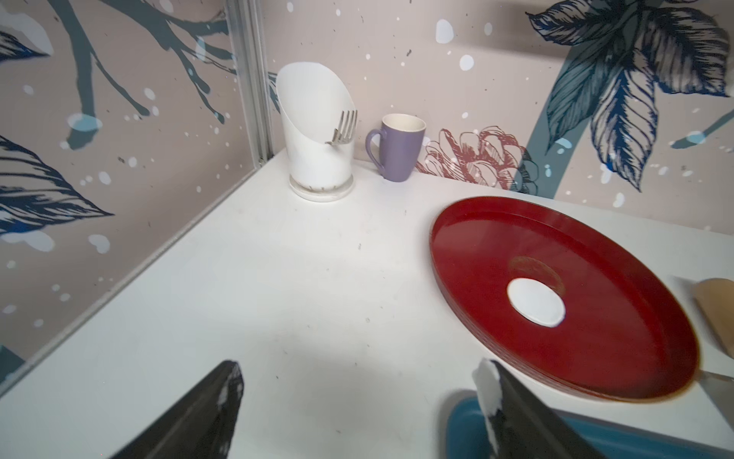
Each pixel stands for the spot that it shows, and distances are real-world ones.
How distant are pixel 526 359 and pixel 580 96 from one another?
1.413ft

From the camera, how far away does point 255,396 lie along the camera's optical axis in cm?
22.7

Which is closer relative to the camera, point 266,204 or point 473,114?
point 266,204

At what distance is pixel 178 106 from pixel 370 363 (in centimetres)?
43.2

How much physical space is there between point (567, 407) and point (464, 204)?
277mm

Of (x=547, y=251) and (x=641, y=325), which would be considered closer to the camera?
(x=641, y=325)

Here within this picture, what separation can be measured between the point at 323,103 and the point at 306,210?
6.48 inches

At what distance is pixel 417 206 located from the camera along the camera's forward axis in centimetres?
46.0

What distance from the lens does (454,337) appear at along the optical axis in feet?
0.923

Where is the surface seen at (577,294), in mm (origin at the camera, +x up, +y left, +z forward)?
(-87, -283, 338)

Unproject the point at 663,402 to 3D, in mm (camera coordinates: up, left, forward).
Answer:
(-151, -272, 232)

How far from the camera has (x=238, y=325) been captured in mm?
273

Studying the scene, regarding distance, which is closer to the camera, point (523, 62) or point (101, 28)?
point (101, 28)

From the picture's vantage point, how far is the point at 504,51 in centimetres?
43.0

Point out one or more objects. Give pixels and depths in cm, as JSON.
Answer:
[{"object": "red plate", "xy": [595, 238], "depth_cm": 40.0}]

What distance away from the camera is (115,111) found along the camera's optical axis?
1.021 ft

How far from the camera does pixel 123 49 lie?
0.306 metres

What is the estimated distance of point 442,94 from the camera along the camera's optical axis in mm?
482
